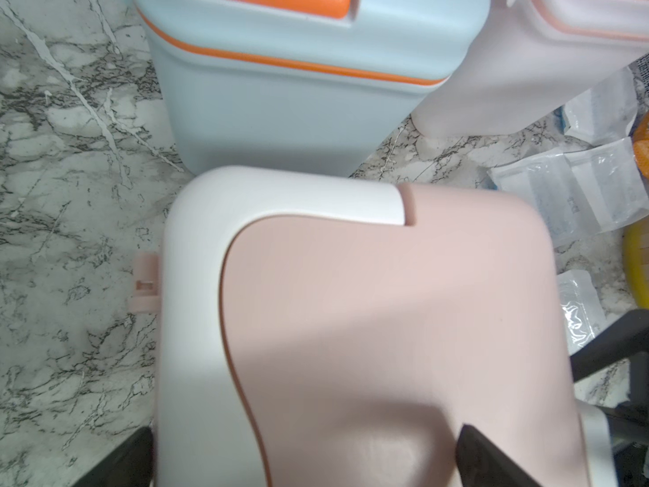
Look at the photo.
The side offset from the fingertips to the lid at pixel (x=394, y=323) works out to three centimetres to the right.
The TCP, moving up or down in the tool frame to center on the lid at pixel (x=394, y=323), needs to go three centimetres up.
